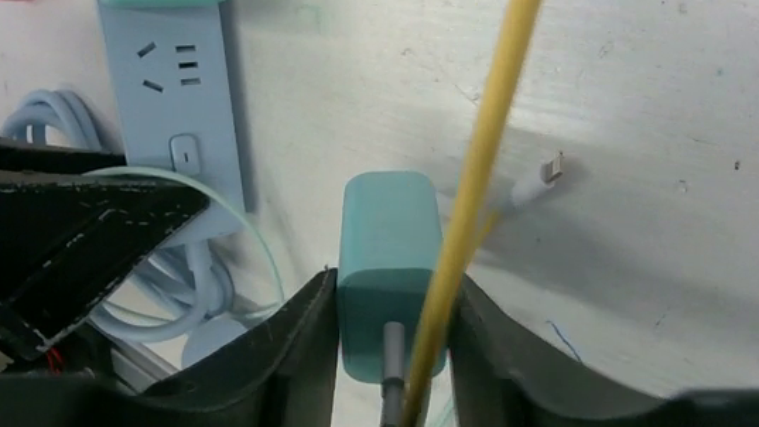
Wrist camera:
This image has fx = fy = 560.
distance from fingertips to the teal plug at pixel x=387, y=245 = 0.8 inches.
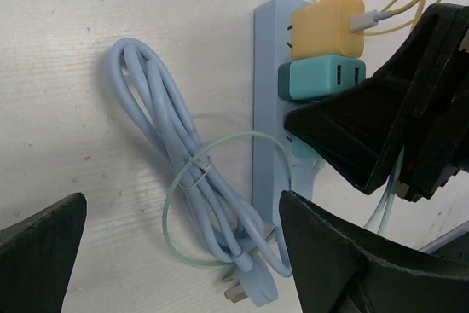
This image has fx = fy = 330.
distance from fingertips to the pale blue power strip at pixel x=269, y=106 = 5.0 inches.
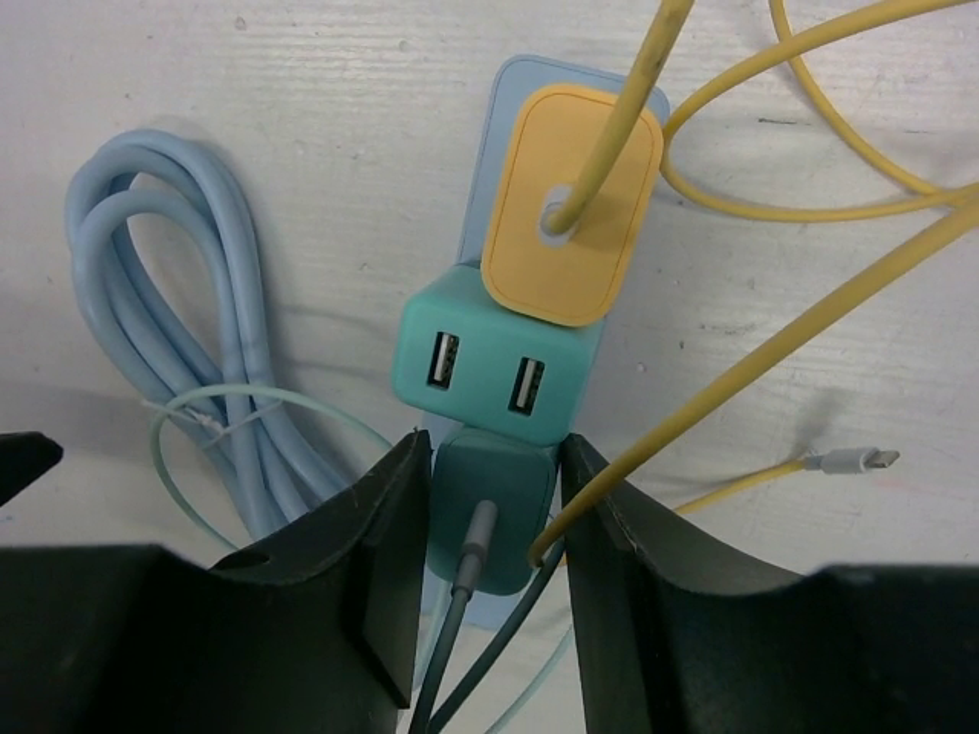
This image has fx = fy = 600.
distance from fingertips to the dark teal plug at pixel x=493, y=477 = 0.7 inches.
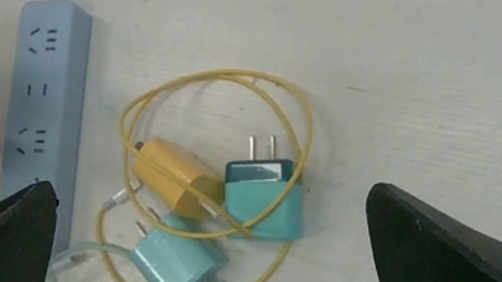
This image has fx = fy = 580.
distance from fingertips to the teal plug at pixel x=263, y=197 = 6.9 inches.
